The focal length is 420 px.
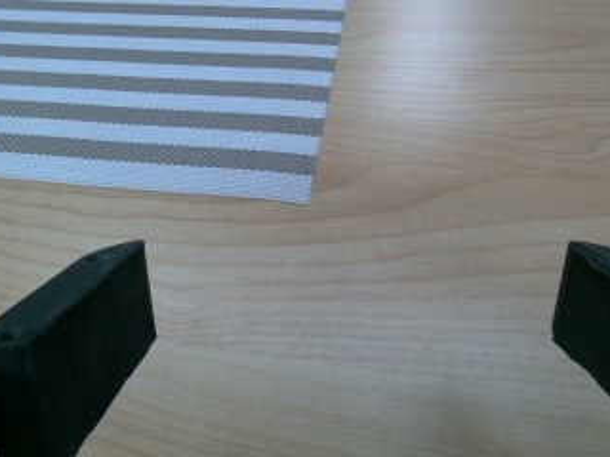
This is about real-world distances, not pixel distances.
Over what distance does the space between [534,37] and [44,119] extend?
253mm

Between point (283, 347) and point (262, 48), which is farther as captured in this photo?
point (262, 48)

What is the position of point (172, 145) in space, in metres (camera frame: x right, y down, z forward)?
(-0.059, -0.037, 0.188)

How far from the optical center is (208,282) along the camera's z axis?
0.496 ft

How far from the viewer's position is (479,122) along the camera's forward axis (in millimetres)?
185

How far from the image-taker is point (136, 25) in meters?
0.24

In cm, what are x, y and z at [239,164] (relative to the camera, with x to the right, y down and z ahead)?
(-2.8, -2.8, 18.0)

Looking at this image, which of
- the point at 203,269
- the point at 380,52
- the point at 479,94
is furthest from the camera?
the point at 380,52

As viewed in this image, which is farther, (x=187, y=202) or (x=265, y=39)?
(x=265, y=39)

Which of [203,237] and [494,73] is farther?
[494,73]

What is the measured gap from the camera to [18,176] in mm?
185

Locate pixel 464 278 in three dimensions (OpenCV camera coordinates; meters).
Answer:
(0.057, 0.018, 0.145)

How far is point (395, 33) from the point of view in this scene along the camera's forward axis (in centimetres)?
22.4

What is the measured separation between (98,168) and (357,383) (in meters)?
0.14

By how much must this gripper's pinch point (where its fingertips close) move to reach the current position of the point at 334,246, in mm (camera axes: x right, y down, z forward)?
(-1, 0, 44)

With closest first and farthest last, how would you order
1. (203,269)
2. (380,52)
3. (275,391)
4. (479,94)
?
(275,391), (203,269), (479,94), (380,52)

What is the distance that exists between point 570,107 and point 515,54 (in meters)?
0.04

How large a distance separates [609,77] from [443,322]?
15.8cm

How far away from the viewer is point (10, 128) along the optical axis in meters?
0.20

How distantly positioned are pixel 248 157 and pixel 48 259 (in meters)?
0.09

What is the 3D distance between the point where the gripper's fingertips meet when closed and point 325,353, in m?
0.04

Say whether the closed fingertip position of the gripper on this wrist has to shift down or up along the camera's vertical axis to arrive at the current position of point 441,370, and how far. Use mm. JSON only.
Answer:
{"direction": "down", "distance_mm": 38}

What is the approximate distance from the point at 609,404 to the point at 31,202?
0.730 feet

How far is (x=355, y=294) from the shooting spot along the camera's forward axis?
0.476ft

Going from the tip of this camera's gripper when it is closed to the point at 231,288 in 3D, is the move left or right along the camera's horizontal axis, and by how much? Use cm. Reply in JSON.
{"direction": "left", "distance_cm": 3.8}

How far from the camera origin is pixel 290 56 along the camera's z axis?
0.715ft

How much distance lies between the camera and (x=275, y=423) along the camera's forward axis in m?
0.12
